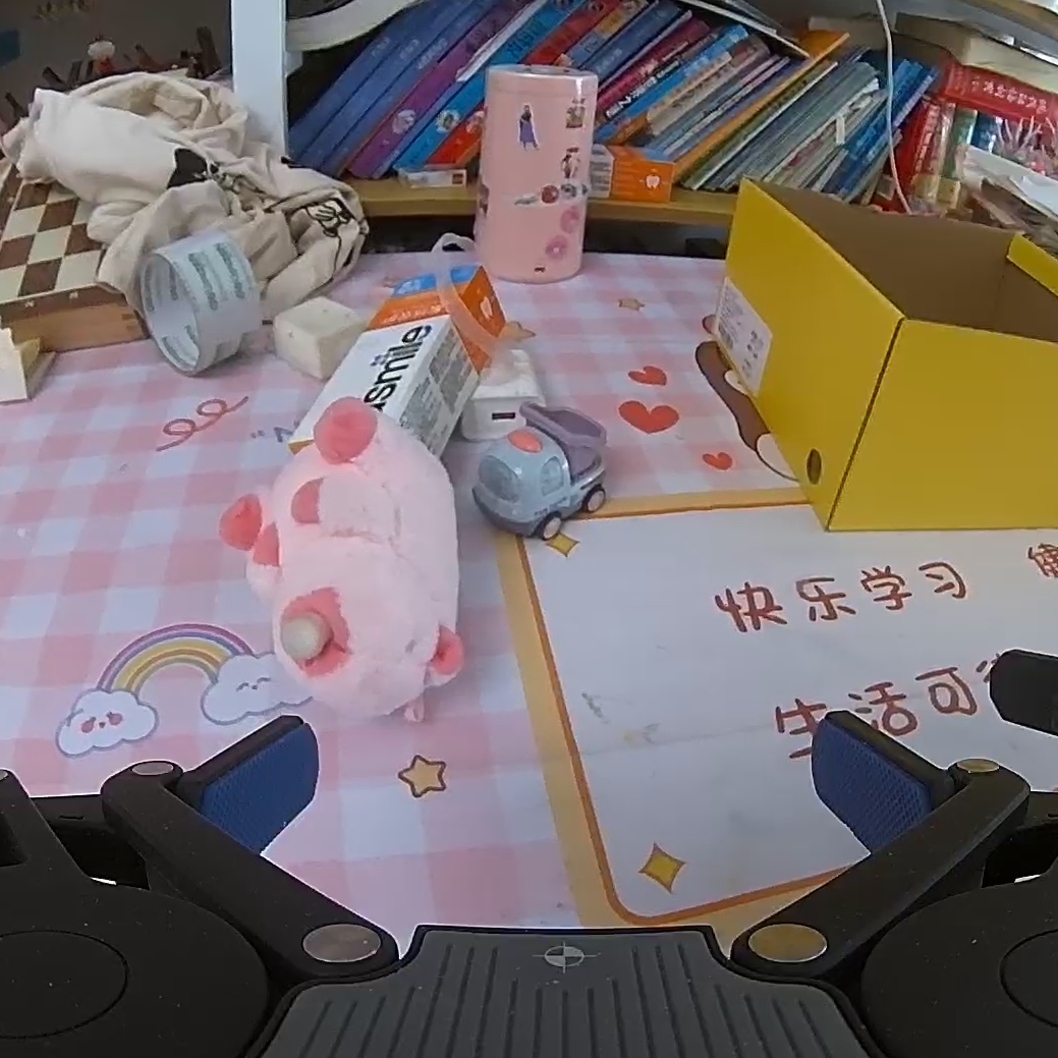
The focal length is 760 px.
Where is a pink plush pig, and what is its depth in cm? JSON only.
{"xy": [355, 568], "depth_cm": 23.1}
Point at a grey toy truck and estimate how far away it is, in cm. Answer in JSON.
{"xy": [546, 469], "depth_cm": 32.4}
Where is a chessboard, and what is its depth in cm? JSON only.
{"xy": [47, 252], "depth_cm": 41.8}
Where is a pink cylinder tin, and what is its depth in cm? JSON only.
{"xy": [535, 174], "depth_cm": 50.5}
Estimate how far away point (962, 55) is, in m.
0.620
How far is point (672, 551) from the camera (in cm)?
34.4
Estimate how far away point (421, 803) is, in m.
0.238
